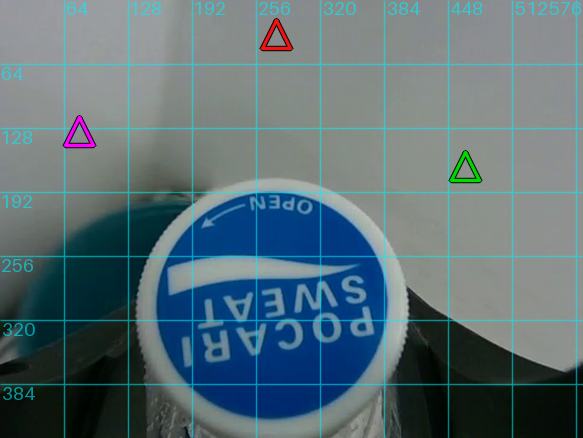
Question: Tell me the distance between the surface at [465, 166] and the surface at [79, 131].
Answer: 480 millimeters

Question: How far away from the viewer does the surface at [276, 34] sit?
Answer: 592 millimeters

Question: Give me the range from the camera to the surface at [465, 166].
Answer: 578 millimeters

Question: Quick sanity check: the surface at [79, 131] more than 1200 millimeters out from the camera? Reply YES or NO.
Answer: NO

